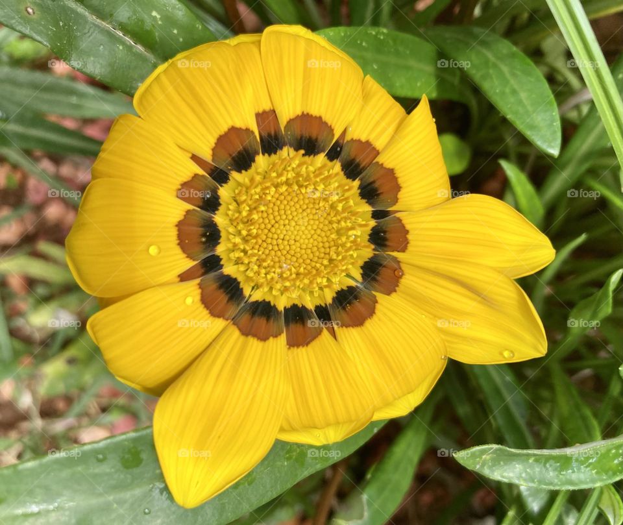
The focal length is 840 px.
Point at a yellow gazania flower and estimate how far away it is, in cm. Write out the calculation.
Position in the image: (289, 256)
Edge pixels: (82, 201), (542, 326)
Span in the image = √((542 − 82)² + (326 − 201)²) = 477 px
Physical span ≈ 7.9 cm
Depth = focal length × physical span ÷ span in the image = 840 × 7.9 ÷ 477 = 13.9 cm
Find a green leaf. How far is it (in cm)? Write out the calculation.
Position in the image: (398, 62)
Edge pixels: (322, 30), (467, 95)
Span in the image = √((467 − 322)² + (95 − 30)²) = 159 px
Physical span ≈ 2.8 cm
Depth = focal length × physical span ÷ span in the image = 840 × 2.8 ÷ 159 = 14.8 cm
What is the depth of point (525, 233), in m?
0.138
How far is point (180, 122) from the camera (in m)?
0.133
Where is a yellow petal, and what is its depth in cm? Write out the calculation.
Position in the image: (221, 415)
Edge pixels: (173, 497), (273, 337)
Span in the image = √((273 − 173)² + (497 − 337)²) = 189 px
Physical span ≈ 3.0 cm
Depth = focal length × physical span ÷ span in the image = 840 × 3.0 ÷ 189 = 13.3 cm
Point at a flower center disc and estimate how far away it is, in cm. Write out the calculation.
Position in the image: (293, 224)
Edge pixels: (218, 212), (367, 235)
Span in the image = √((367 − 218)² + (235 − 212)²) = 151 px
Physical span ≈ 2.6 cm
Depth = focal length × physical span ÷ span in the image = 840 × 2.6 ÷ 151 = 14.5 cm
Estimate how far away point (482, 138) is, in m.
0.180
